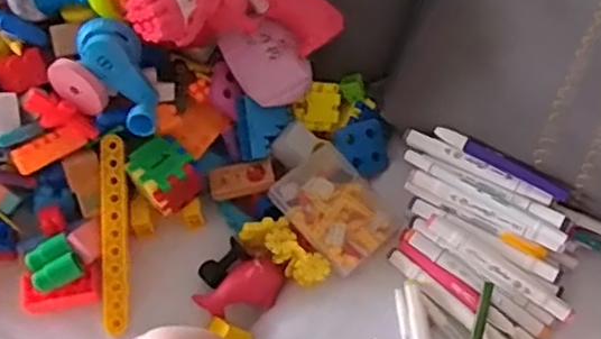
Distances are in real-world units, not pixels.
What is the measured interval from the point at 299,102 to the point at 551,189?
0.254 metres

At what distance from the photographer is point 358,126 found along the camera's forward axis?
706mm

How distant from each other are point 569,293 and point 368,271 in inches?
7.20

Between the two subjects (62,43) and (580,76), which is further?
(62,43)

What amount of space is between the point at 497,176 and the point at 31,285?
16.82 inches

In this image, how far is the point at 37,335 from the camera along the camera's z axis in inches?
26.27

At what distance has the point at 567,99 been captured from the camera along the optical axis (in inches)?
22.63

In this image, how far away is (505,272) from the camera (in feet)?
1.986

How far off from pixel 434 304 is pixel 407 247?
0.060 m

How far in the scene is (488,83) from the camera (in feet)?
2.013

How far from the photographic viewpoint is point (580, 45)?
1.866 ft

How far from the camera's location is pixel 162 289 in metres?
0.683

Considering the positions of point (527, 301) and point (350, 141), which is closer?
point (527, 301)

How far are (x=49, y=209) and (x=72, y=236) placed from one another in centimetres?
4.3

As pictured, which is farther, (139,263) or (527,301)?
(139,263)

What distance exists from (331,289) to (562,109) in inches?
10.12

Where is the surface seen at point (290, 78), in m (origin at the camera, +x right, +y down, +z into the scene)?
(-0.008, -0.085, 0.662)

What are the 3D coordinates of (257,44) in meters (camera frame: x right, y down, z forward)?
(-0.038, -0.112, 0.644)

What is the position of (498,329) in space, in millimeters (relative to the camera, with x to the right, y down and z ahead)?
(174, 141, 603)

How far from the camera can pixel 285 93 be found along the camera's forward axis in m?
0.665

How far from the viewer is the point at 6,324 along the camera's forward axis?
66.3 centimetres
